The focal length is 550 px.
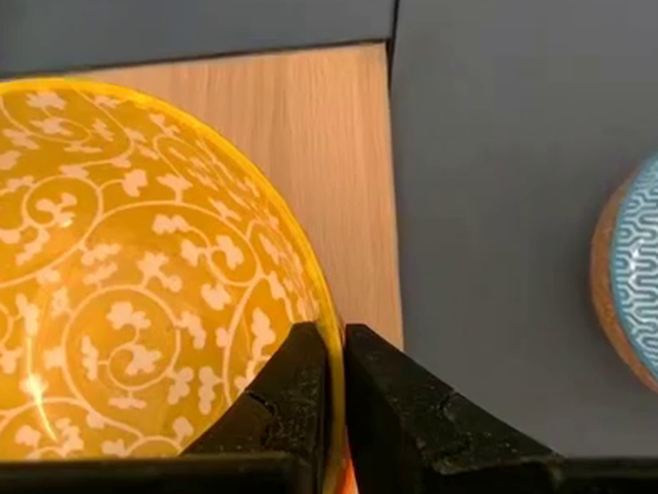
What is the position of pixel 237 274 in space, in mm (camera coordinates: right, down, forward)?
(-23, 7, 135)

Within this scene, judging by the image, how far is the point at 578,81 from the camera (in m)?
0.265

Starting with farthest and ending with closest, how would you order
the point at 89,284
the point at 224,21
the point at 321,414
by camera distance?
the point at 224,21
the point at 89,284
the point at 321,414

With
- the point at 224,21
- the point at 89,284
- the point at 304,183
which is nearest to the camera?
the point at 89,284

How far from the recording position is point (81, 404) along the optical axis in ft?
0.451

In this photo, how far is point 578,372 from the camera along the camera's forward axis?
25.5cm

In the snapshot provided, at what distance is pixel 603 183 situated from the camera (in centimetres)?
26.2

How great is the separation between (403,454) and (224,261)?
81 millimetres

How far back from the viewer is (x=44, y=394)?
0.451 ft

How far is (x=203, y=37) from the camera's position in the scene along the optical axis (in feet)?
0.928

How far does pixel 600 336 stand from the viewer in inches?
10.04

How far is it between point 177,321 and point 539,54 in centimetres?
21.9

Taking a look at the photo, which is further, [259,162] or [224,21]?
[224,21]

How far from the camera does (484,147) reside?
26.6 centimetres

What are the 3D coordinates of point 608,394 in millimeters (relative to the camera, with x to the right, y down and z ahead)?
(124, 66, 252)

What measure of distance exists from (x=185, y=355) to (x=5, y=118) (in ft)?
0.229

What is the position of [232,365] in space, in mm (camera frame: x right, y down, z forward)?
(-24, 30, 135)

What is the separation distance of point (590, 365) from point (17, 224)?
240 mm

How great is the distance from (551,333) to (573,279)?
0.088ft

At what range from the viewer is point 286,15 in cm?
28.0

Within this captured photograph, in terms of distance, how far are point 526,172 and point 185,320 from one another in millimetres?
189

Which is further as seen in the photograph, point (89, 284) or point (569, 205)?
point (569, 205)
